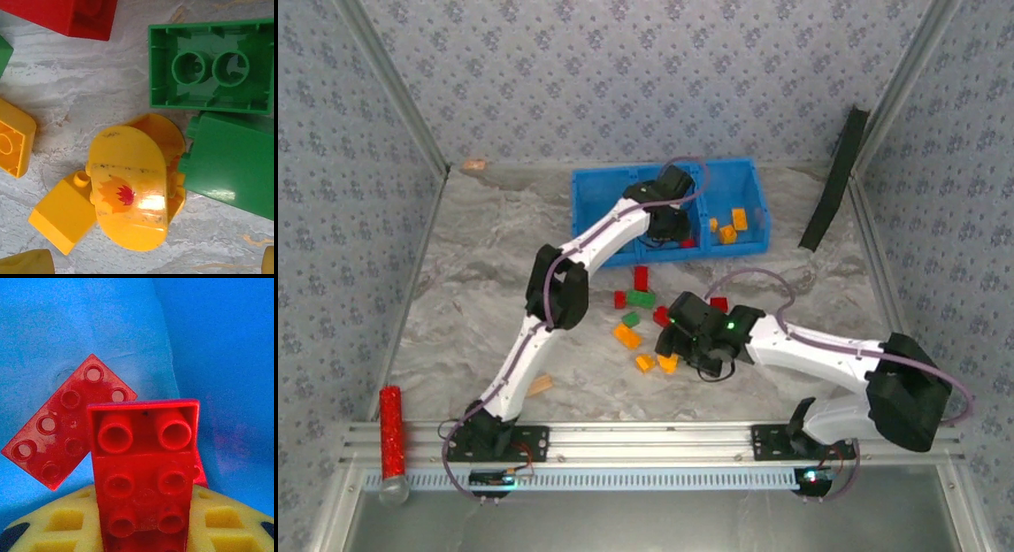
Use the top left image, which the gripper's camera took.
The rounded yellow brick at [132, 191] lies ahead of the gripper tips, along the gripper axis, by 3 centimetres.
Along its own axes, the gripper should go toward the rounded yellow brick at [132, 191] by 1 centimetre left and 1 centimetre up.
